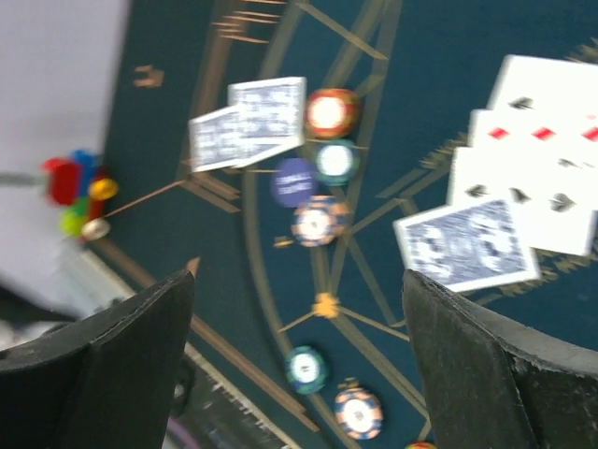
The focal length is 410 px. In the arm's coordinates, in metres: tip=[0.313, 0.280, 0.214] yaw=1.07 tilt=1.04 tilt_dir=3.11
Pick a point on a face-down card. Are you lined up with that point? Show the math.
Face-down card: at (468, 243)
Where the gripper would land if lowered vertically: (456, 278)
Error right in the picture ≈ 0.011 m
Error up in the picture ≈ 0.026 m
Picture right, in the arm's axes = (cos(yaw), sin(yaw)) = (cos(1.07), sin(1.07)) = (0.480, 0.877)
Picture up, in the arm's axes = (-sin(yaw), cos(yaw)) = (-0.877, 0.480)
Move = error right * picture right + error up * picture up = 0.011 * (0.480, 0.877) + 0.026 * (-0.877, 0.480) = (-0.018, 0.022) m
New position = tip + move = (0.313, 0.280) + (-0.018, 0.022) = (0.295, 0.302) m
Distance to move = sqrt((-0.018)^2 + 0.022^2) = 0.028 m
Lined up (within 0.02 m)? 0.028 >= 0.02, so no
